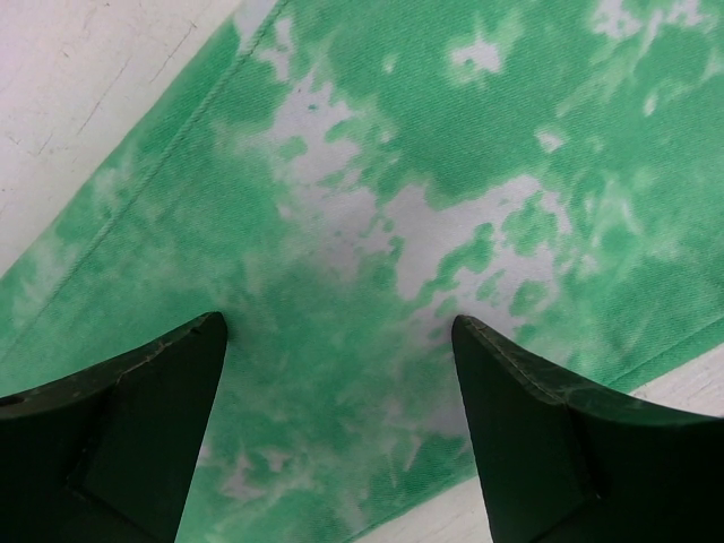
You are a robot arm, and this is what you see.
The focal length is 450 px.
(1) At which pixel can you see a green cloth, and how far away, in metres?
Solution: x=373, y=226, 0.137 m
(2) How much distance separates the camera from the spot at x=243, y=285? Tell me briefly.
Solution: The camera is 0.144 m from the spot at x=243, y=285.
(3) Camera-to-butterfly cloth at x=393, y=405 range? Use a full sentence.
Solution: I'd need a view that shows the butterfly cloth, and this one doesn't.
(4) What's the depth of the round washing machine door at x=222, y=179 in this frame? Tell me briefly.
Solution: I can't see the round washing machine door here.
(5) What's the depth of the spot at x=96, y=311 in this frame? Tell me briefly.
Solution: Depth: 0.151 m.
